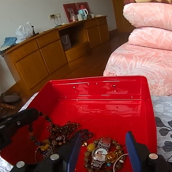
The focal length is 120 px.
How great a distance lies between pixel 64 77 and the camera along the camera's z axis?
1.577 metres

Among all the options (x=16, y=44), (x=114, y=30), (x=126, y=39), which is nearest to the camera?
(x=16, y=44)

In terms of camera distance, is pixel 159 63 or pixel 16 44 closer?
pixel 159 63

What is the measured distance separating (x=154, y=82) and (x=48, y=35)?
1.494 metres

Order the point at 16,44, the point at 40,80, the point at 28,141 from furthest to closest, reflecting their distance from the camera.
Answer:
the point at 40,80 → the point at 16,44 → the point at 28,141

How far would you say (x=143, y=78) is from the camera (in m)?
0.226

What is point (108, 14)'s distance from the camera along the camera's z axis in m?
3.197

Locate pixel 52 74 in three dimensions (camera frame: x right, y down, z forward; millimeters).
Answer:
(-492, -183, 1701)

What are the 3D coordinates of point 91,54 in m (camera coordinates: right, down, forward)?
(0.090, -0.575, 2.118)

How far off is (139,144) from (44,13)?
7.729 ft

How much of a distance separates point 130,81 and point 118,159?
16.1cm

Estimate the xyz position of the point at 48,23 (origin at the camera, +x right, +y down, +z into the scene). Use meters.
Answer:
(-0.715, -1.158, 1.920)

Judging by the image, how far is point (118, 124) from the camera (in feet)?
0.734

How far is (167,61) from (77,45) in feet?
5.362

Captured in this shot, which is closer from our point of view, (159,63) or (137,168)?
(137,168)

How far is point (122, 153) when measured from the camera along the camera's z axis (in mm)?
163

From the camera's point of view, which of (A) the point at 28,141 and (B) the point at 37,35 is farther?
(B) the point at 37,35

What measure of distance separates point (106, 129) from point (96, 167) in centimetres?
8.4

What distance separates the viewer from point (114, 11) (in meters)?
3.353

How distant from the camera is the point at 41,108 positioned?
280mm

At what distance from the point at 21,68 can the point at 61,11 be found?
147.5cm

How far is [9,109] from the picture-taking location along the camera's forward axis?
131.7cm

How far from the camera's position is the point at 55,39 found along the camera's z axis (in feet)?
5.340
